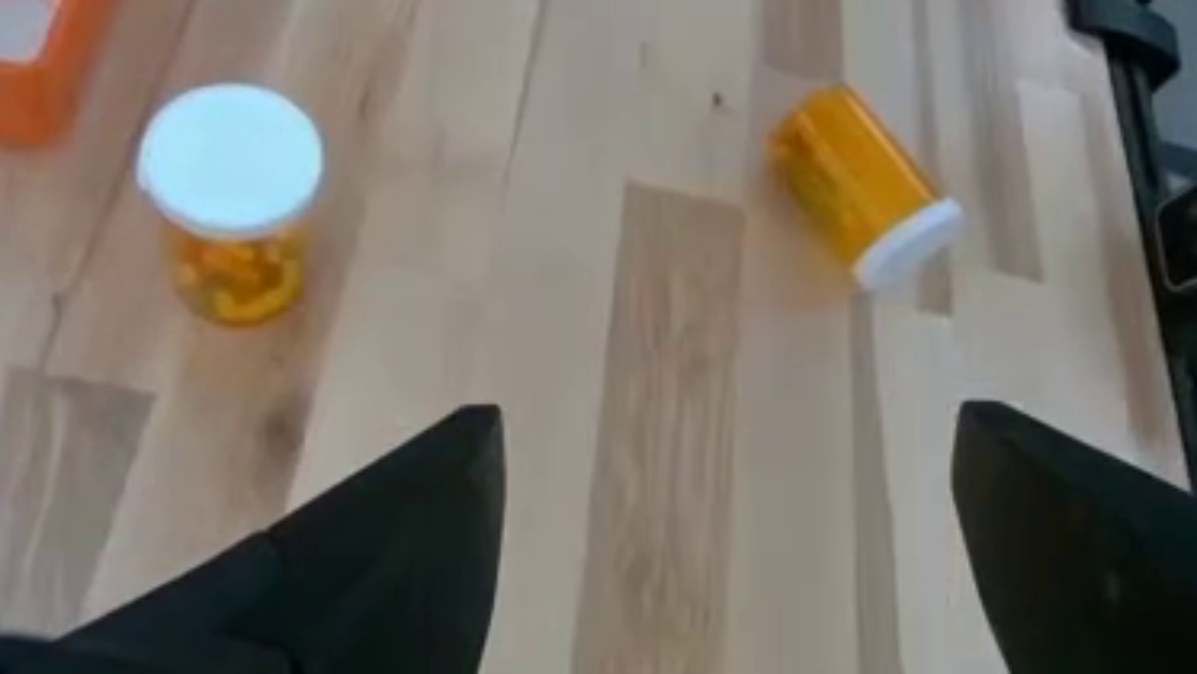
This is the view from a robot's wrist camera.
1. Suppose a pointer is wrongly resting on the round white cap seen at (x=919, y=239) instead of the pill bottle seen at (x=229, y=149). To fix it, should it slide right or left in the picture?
left
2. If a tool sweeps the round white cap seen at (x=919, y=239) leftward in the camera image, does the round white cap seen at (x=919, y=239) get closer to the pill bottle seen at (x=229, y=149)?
yes
